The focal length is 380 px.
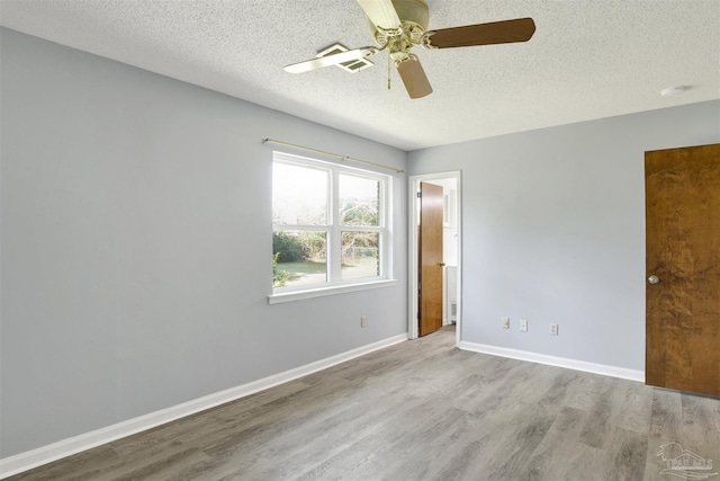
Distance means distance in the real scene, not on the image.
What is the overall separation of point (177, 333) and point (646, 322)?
12.5 ft

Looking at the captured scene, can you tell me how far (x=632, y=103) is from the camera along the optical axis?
318 cm

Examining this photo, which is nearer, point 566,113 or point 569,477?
point 569,477

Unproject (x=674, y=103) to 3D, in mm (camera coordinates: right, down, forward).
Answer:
(2623, -1145, 3186)

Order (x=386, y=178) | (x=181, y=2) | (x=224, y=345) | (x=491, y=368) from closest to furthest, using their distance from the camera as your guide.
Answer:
(x=181, y=2)
(x=224, y=345)
(x=491, y=368)
(x=386, y=178)

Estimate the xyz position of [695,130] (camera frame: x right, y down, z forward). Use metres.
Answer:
(2.81, -0.92, 3.20)

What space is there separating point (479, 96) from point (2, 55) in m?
3.03

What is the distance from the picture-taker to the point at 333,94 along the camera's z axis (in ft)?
9.84

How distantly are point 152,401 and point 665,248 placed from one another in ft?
13.6

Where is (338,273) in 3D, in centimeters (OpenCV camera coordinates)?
(-23, 35, 405)

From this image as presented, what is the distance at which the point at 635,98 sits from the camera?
10.1 feet

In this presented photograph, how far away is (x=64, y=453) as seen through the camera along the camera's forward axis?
2.20m

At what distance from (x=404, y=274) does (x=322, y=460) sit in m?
2.94

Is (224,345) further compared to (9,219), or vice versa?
(224,345)

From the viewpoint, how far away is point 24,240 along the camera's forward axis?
208 centimetres

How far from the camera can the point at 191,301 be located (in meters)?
2.78

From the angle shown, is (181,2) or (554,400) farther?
(554,400)

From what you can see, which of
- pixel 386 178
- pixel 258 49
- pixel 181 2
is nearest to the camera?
pixel 181 2

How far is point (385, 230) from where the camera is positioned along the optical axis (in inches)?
185

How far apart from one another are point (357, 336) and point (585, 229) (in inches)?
99.5

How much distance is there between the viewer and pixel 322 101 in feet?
10.4

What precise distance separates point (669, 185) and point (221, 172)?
3.67 m

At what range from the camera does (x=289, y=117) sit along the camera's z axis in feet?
11.4
